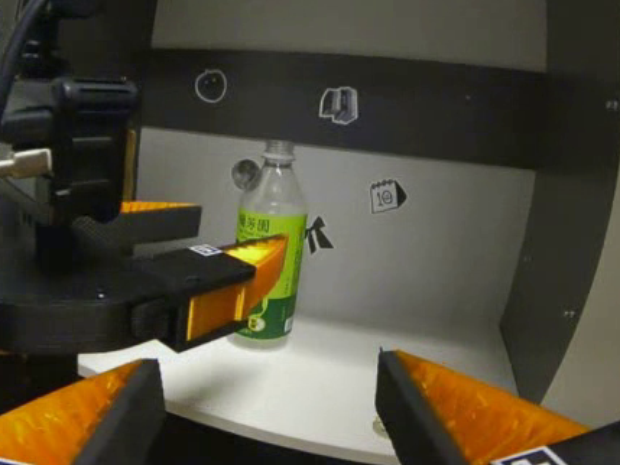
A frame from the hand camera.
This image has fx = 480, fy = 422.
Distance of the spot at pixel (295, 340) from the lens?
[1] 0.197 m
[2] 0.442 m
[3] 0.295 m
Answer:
[2]
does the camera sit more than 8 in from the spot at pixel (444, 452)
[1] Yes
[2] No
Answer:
[2]
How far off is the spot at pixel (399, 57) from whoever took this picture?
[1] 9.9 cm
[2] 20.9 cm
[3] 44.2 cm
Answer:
[3]
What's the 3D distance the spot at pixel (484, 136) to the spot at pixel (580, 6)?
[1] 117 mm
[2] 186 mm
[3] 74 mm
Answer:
[2]
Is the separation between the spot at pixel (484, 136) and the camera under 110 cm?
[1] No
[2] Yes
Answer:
[2]
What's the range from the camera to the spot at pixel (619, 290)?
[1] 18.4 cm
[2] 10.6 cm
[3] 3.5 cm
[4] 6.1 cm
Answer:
[1]
